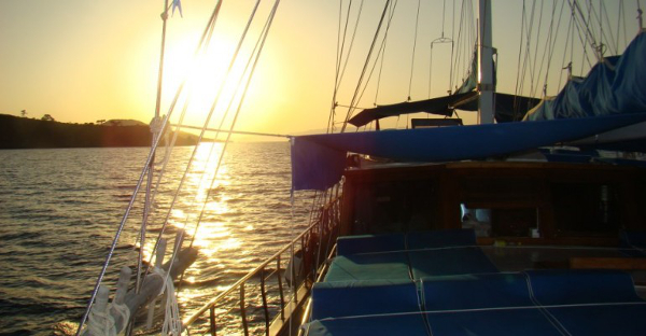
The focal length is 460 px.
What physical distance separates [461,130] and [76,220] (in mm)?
29845

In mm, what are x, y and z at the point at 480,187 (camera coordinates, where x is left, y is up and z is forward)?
(-2406, -304, 6984)

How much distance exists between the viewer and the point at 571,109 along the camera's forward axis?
5.80m

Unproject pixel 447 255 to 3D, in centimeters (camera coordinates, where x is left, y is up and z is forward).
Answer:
(-143, -101, 527)

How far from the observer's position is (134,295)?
2.63 meters

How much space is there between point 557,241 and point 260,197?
3409cm

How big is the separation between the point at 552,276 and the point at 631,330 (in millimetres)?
733

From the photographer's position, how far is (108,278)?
15.9 m

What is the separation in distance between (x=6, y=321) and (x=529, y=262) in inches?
557

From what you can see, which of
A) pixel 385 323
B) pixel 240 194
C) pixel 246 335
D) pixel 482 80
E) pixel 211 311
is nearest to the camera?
pixel 385 323

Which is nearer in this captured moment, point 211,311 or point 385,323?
point 385,323

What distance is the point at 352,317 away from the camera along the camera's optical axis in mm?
3770

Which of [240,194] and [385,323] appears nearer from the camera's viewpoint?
[385,323]

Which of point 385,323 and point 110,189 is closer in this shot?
point 385,323

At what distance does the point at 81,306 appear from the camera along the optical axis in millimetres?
13961

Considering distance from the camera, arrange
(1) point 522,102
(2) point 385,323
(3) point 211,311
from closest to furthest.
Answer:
(2) point 385,323 < (3) point 211,311 < (1) point 522,102

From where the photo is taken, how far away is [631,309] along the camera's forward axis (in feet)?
11.7

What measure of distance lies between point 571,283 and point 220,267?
15461mm

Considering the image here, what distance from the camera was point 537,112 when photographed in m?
8.87

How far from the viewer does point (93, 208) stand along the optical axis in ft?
112

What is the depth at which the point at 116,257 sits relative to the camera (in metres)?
18.9

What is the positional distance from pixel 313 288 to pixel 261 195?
123 feet

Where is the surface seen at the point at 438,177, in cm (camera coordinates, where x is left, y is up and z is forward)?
(-181, -14, 715)
